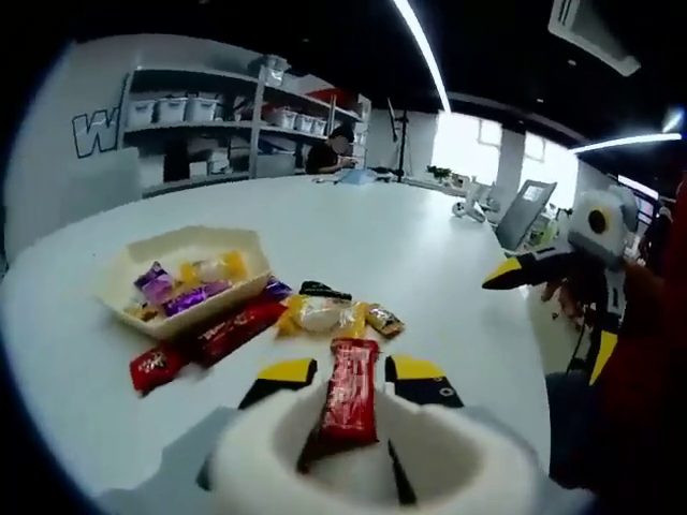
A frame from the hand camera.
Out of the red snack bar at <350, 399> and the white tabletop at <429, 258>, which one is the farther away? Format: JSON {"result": "white tabletop"}
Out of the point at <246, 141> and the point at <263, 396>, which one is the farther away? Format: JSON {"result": "point at <246, 141>"}
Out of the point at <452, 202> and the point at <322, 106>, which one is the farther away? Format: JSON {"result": "point at <322, 106>"}
